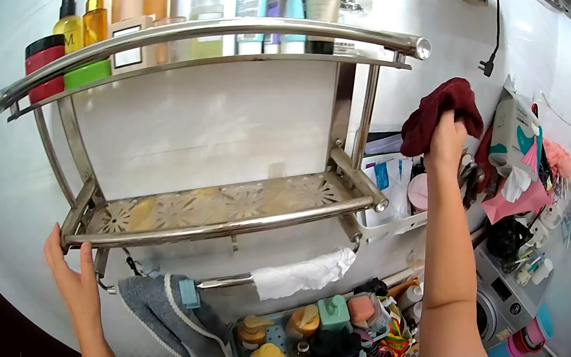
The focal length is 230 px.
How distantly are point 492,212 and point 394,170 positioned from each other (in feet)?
1.911

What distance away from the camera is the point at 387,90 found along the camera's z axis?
0.376 meters

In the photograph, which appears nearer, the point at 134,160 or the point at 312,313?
the point at 134,160

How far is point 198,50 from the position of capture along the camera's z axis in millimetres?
216

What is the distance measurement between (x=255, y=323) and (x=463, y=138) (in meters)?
0.498

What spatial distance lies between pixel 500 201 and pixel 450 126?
2.349 feet

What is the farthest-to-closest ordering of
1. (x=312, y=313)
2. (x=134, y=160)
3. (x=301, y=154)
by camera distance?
(x=312, y=313), (x=301, y=154), (x=134, y=160)

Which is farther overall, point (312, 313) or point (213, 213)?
point (312, 313)

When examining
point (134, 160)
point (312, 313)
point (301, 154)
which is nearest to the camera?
point (134, 160)

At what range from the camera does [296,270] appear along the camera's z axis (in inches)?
14.03

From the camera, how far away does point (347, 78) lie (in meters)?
0.348

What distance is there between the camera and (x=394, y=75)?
365mm

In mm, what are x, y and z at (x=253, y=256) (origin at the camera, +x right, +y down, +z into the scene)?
(-78, 191, 543)

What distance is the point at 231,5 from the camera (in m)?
0.208

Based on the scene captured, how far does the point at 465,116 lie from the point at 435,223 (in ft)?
0.496

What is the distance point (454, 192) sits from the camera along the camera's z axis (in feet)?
0.794

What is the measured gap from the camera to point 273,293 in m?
0.367

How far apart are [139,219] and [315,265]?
29.0 cm

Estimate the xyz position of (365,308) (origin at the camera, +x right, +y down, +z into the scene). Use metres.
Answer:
(0.248, 0.410, 0.620)

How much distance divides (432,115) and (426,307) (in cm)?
26.6

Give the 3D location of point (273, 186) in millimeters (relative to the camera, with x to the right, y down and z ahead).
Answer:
(-19, 13, 379)

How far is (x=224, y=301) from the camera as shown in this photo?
0.657m
